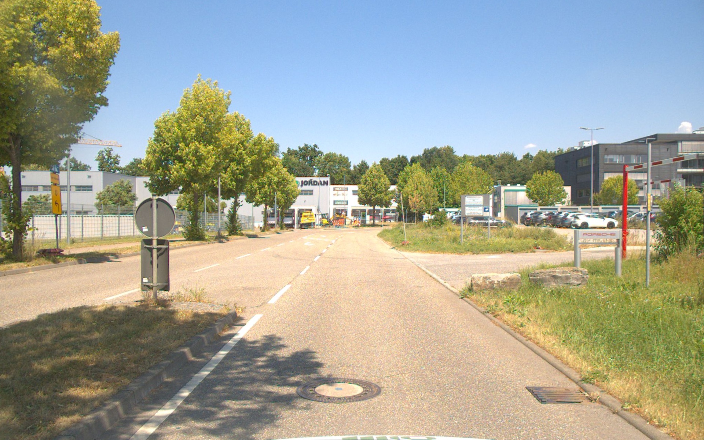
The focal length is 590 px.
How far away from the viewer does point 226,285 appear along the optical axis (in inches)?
529

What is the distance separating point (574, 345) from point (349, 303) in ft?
15.4

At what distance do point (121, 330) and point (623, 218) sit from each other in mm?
57123

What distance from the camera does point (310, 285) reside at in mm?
13953

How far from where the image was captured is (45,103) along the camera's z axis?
17263 mm

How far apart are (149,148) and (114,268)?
17614 millimetres

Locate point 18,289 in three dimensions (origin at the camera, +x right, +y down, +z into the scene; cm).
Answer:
(-682, 141, 1192)

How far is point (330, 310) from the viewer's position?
995 centimetres

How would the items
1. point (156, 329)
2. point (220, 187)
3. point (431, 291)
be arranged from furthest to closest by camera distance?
point (220, 187) → point (431, 291) → point (156, 329)

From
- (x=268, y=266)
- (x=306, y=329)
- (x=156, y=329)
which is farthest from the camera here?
(x=268, y=266)

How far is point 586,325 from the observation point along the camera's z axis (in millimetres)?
7876

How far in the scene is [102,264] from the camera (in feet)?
62.0

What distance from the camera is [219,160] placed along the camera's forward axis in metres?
34.1

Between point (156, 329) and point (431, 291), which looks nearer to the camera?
point (156, 329)

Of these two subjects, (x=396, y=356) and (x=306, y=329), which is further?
(x=306, y=329)

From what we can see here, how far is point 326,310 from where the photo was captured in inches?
390

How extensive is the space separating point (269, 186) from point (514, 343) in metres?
53.7

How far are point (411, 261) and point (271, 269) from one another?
6770 millimetres

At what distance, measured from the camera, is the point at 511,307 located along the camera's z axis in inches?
375

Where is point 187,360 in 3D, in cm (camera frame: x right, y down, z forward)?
(-178, 144, 622)

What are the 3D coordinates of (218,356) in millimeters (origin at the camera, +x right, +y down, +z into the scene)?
(-1548, 1482, 6575)

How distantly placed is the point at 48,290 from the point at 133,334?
6.26m
